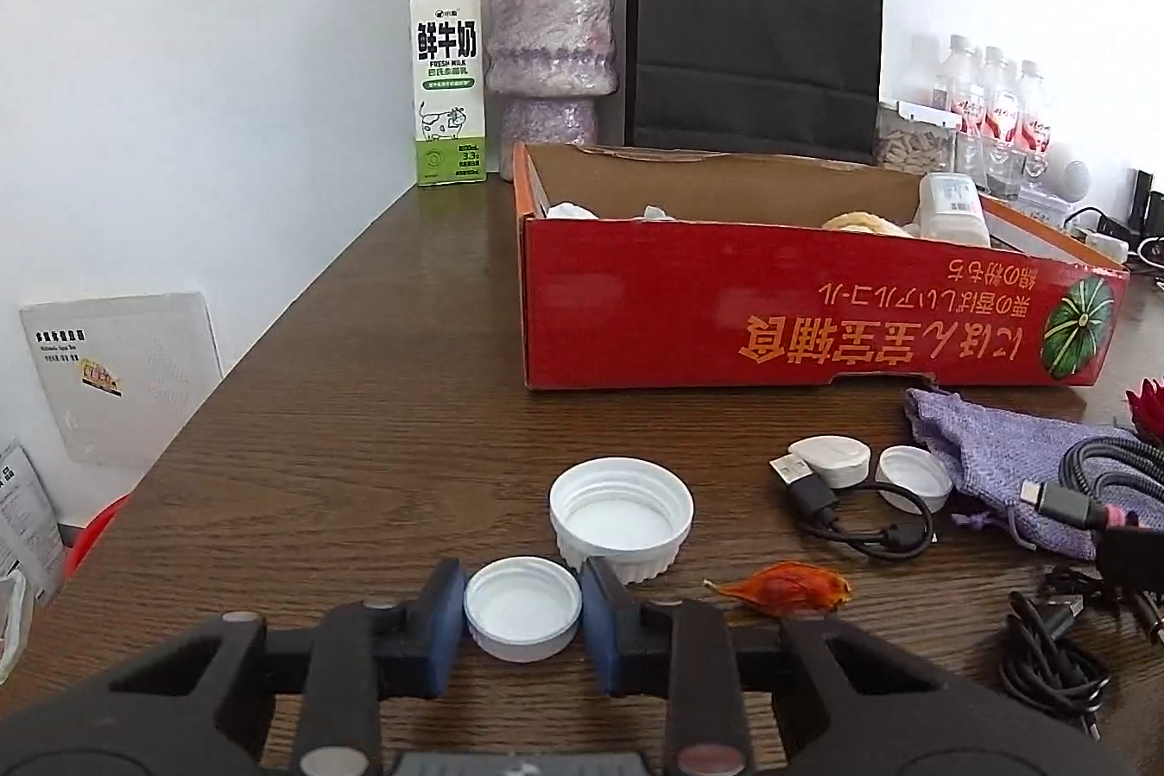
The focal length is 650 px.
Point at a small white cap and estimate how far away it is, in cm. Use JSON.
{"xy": [524, 613], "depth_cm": 14.9}
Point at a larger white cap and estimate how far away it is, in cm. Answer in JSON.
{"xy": [622, 518], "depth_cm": 18.1}
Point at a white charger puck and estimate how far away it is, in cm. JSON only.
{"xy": [833, 462], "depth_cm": 20.0}
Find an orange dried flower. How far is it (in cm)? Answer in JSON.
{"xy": [781, 587], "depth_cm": 15.9}
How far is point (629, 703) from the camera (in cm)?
14.4
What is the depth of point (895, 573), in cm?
17.4
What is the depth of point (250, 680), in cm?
8.1
